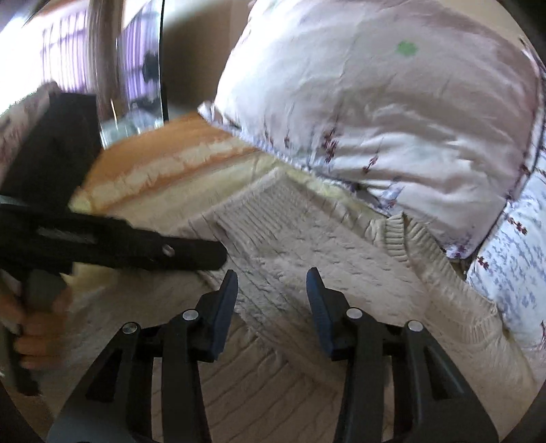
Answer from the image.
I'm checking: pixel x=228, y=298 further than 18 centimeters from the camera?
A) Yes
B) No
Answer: B
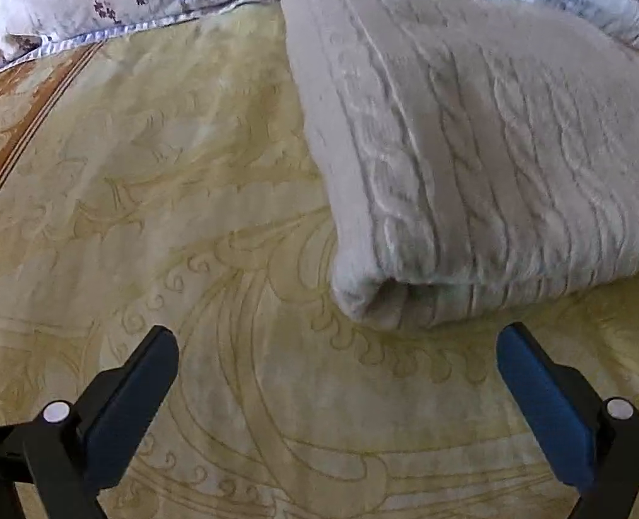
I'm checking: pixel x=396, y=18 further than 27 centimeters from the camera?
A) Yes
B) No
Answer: B
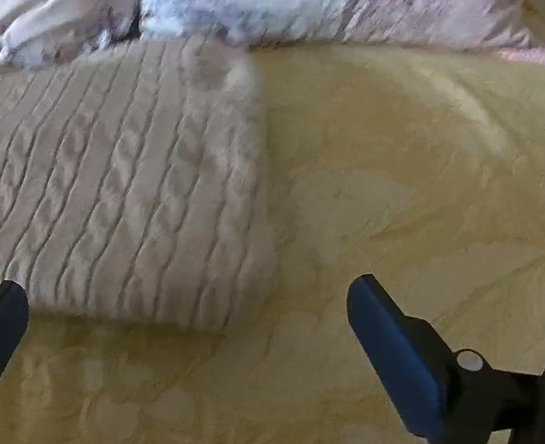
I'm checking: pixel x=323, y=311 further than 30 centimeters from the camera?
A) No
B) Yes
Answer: A
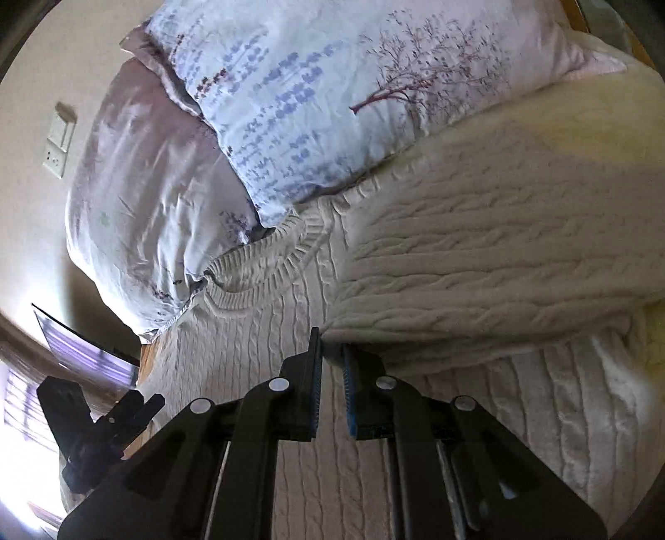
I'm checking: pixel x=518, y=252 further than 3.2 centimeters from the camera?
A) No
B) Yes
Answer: B
